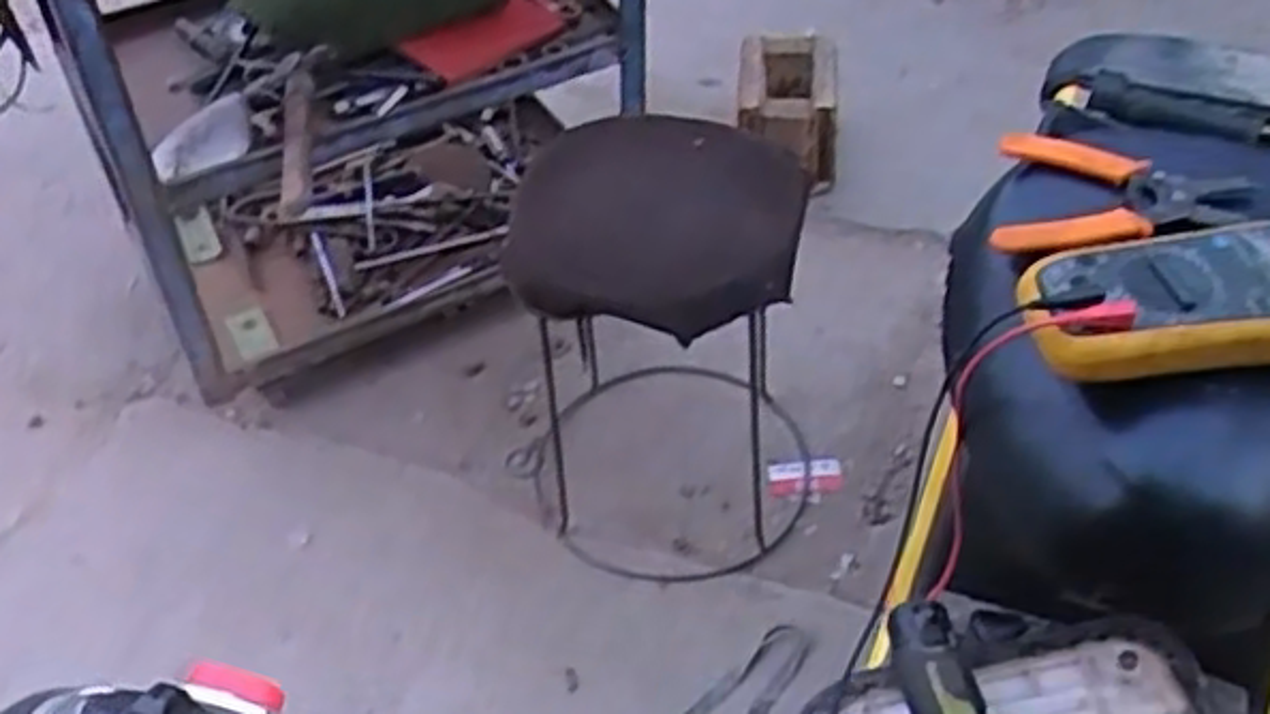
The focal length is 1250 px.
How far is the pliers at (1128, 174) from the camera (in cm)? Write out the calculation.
Edges: (1005, 156), (1254, 183)
Actual span across the view ≈ 15.2 cm
Span in the image = √((1254 − 1005)² + (183 − 156)²) = 250 px
Depth = focal length × actual span / span in the image = 1250 × 15.2 / 250 = 76.0 cm
